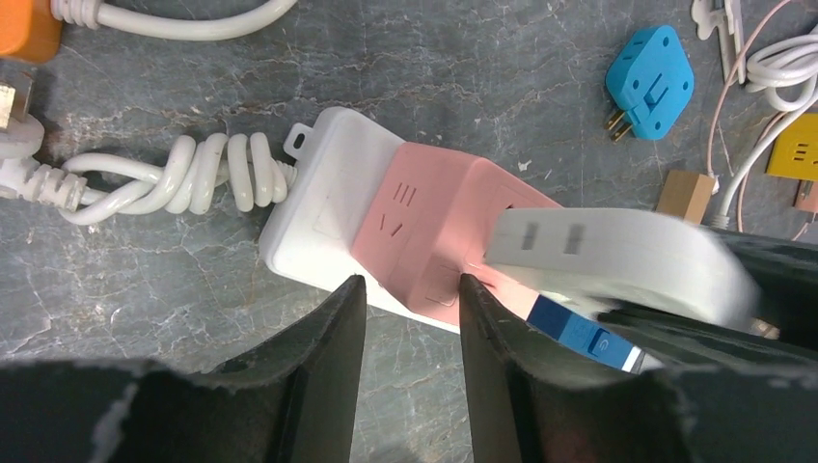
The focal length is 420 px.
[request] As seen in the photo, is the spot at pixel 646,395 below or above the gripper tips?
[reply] In the photo, the spot at pixel 646,395 is below the gripper tips.
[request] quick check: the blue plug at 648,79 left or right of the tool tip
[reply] Hmm, right.
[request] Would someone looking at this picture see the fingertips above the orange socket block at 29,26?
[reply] No.
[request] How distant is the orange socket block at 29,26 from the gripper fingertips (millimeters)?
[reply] The gap is 142 millimeters.
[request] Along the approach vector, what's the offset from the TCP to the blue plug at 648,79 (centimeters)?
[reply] 16.8 centimeters along the approach axis.
